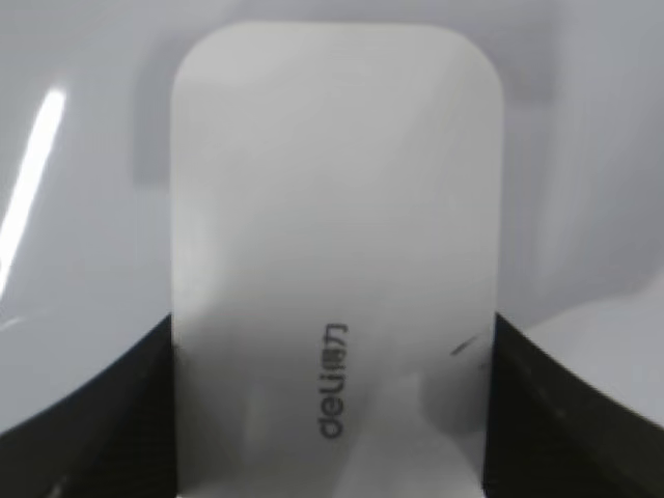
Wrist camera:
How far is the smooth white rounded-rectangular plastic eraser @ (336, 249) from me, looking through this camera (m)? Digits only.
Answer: 0.097
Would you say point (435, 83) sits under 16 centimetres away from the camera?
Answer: yes
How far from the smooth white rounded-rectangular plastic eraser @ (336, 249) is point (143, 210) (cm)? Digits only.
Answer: 6.1
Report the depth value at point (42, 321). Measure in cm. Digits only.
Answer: 13.8
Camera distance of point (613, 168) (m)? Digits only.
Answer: 0.126
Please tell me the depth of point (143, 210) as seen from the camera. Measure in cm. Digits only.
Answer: 13.1
